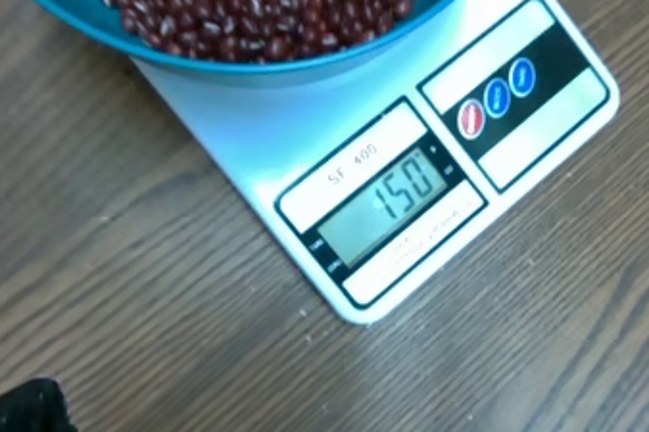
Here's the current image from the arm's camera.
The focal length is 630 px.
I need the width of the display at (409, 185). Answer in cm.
2
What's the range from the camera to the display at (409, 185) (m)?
0.25
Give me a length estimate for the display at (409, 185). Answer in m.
0.05
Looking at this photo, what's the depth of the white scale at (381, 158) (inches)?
10
